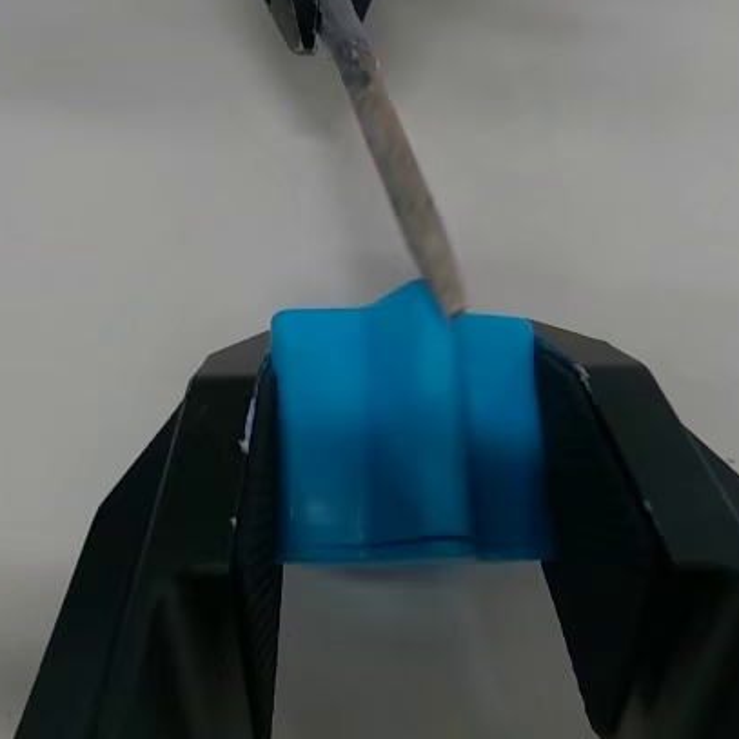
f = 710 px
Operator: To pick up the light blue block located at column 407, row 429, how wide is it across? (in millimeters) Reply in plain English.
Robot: The physical width of the light blue block located at column 407, row 429 comes out to 29 mm.
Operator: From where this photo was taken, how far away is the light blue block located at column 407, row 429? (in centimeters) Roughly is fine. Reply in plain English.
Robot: From the viewpoint of this photo, the light blue block located at column 407, row 429 is 8 cm away.
